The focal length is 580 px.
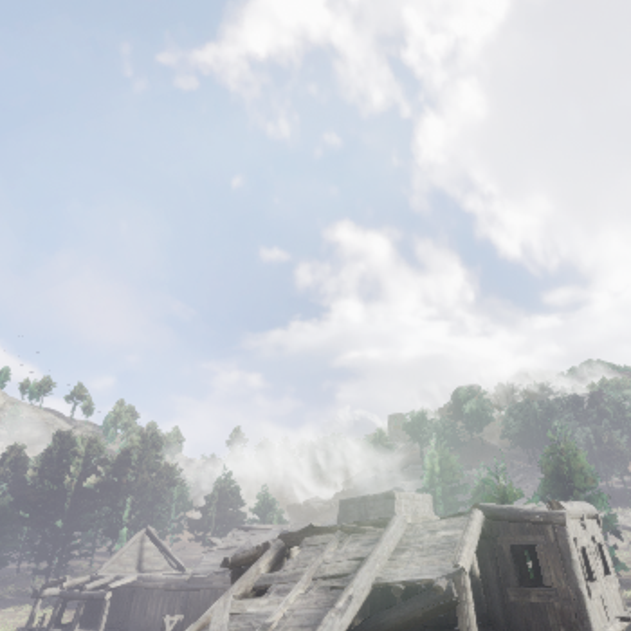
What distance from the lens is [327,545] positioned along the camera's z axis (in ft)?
61.5

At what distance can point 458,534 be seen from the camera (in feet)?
53.6

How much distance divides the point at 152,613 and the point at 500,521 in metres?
35.4

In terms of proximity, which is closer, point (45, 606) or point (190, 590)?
point (190, 590)

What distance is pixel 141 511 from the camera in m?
64.2

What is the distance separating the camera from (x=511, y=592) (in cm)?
1608

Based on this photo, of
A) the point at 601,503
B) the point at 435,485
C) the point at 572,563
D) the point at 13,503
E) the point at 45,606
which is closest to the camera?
the point at 572,563

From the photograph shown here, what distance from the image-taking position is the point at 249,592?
18900mm

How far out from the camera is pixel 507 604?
1614 cm

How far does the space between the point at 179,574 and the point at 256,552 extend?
1175 inches

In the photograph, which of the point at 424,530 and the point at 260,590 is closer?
the point at 424,530

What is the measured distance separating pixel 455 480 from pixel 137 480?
1320 inches

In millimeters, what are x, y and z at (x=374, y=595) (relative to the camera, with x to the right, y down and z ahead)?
(2733, 11218, 25544)

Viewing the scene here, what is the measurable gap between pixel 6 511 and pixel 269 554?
55.1 metres

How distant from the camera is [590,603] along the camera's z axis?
610 inches

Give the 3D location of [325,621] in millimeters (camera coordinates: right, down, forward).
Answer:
(430, 6755, 14368)

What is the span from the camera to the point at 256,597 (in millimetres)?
19193

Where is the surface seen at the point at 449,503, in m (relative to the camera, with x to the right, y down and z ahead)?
(12.98, 17.04, 55.34)

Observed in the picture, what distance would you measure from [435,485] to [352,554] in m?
40.7

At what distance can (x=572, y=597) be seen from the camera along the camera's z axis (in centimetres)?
1525

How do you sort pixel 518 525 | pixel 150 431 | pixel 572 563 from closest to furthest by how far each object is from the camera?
pixel 572 563 < pixel 518 525 < pixel 150 431

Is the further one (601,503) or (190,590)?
(190,590)

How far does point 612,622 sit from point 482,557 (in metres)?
3.84
